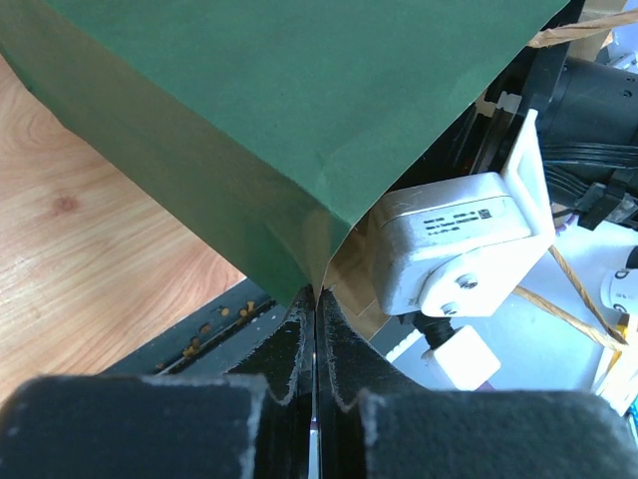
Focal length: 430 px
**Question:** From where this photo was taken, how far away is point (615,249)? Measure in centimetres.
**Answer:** Roughly 68.8 cm

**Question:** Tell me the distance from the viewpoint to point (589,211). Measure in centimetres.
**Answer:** Roughly 17.3 cm

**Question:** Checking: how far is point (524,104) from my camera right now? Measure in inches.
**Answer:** Roughly 5.6 in

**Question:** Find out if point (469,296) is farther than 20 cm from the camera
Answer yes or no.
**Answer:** No

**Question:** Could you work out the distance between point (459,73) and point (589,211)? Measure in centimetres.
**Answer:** Roughly 10.4 cm

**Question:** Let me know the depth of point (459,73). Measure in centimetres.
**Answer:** Roughly 10.7 cm

